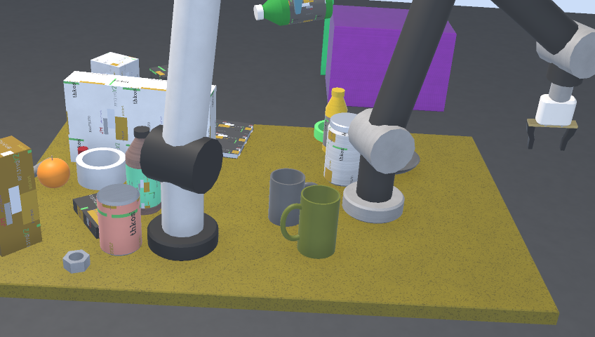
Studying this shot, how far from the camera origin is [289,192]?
54.08 inches

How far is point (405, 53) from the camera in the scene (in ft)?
4.345

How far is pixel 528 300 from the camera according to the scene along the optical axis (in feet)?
4.087

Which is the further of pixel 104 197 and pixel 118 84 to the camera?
pixel 118 84

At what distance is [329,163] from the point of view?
155.4 centimetres

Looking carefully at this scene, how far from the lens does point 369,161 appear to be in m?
1.378

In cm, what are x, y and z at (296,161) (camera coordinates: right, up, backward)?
(-0.2, 1.5, -165.8)

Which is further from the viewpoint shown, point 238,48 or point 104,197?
point 238,48

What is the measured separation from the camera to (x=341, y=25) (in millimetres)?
3719

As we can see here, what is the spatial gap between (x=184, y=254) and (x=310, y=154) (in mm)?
514

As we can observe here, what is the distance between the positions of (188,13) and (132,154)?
1.103ft

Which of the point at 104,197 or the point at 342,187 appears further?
the point at 342,187

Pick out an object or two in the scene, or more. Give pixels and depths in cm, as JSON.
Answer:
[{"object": "nut", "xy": [76, 261], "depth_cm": 123.2}]

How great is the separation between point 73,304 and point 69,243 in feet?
3.560

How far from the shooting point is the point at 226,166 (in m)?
1.616

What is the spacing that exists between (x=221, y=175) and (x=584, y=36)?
78.2 cm

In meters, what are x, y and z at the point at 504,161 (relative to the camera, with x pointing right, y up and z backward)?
(0.978, 0.031, -3.425)

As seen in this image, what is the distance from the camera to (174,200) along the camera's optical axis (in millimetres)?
1258
